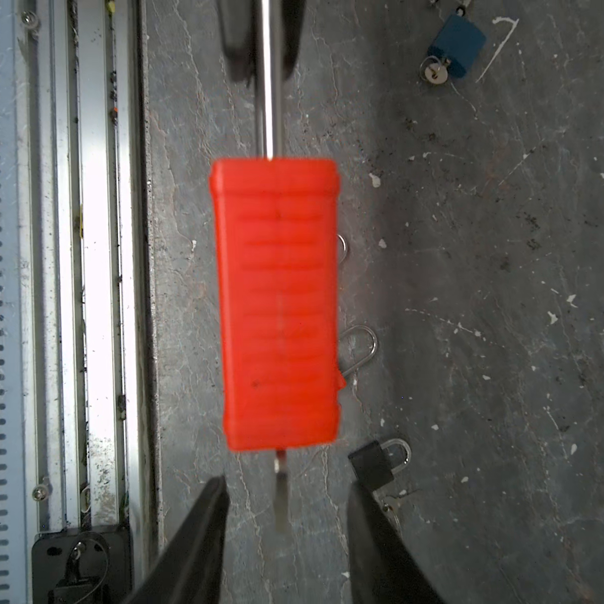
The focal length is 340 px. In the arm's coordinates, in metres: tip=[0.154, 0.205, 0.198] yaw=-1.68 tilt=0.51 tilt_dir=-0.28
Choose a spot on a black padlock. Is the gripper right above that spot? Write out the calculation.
Black padlock: at (369, 460)
Where the gripper would land: (262, 375)
Error right in the image ≈ 0.089 m
Error up in the image ≈ -0.067 m
Image right, in the arm's axes = (cos(yaw), sin(yaw)) = (cos(-1.68), sin(-1.68)) = (-0.109, -0.994)
Image up, in the arm's axes = (-sin(yaw), cos(yaw)) = (0.994, -0.109)
Move = error right × image right + error up × image up = 0.089 × (-0.109, -0.994) + (-0.067) × (0.994, -0.109) = (-0.076, -0.081) m
Goal = tip + move = (0.154, 0.205) + (-0.076, -0.081) = (0.078, 0.124) m
Length of the move = √((-0.076)² + (-0.081)²) = 0.111 m
Lined up (within 0.02 m)? 0.111 ≥ 0.02, so no
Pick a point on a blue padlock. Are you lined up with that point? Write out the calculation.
Blue padlock: at (460, 41)
Where the gripper would land: (262, 375)
Error right in the image ≈ 0.171 m
Error up in the image ≈ 0.265 m
Image right, in the arm's axes = (cos(yaw), sin(yaw)) = (cos(-1.68), sin(-1.68)) = (-0.109, -0.994)
Image up, in the arm's axes = (-sin(yaw), cos(yaw)) = (0.994, -0.109)
Move = error right × image right + error up × image up = 0.171 × (-0.109, -0.994) + 0.265 × (0.994, -0.109) = (0.245, -0.199) m
Goal = tip + move = (0.154, 0.205) + (0.245, -0.199) = (0.399, 0.006) m
Length of the move = √(0.245² + (-0.199)²) = 0.316 m
Lined up (within 0.02 m)? 0.316 ≥ 0.02, so no
